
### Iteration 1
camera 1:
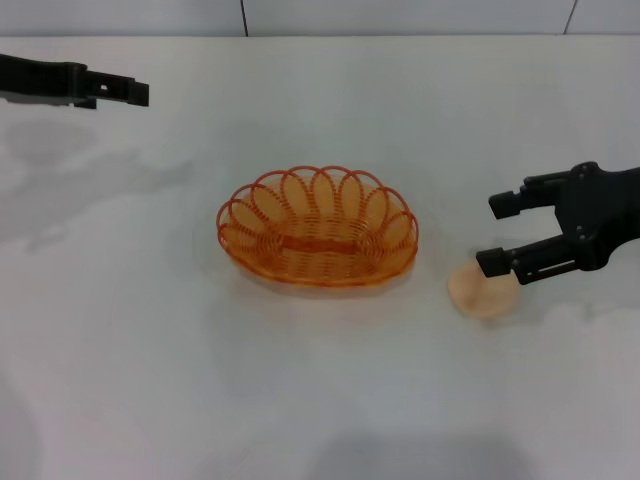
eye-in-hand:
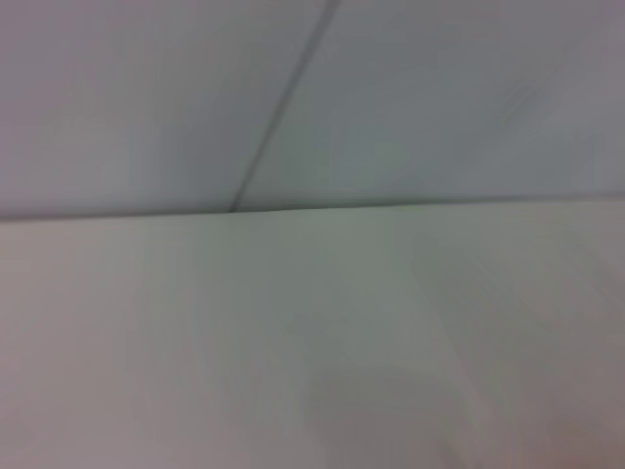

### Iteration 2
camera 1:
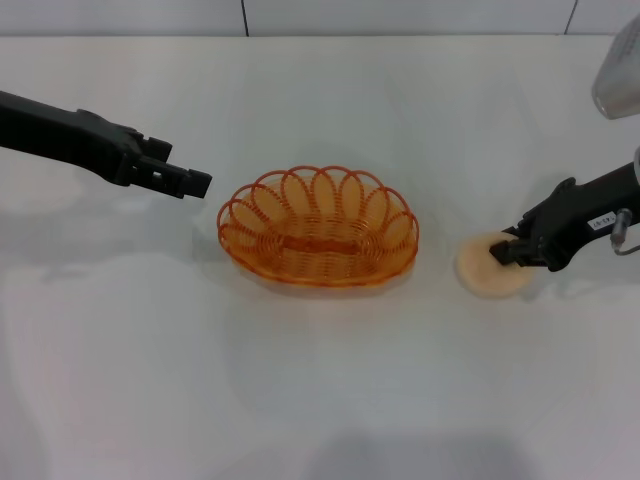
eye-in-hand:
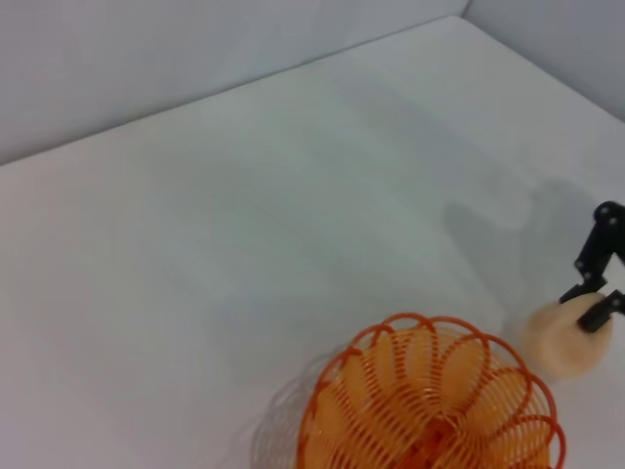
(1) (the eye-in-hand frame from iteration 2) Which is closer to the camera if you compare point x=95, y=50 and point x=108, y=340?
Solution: Point x=108, y=340
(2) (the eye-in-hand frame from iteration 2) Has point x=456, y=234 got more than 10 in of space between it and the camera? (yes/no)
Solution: Yes
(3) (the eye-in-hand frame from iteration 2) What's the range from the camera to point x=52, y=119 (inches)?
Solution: ~16.4 in
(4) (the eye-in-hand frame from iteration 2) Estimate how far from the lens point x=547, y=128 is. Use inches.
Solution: ~28.0 in
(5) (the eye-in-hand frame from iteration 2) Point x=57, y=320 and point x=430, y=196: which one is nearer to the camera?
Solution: Point x=57, y=320
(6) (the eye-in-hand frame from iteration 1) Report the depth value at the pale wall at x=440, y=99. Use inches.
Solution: ~16.4 in
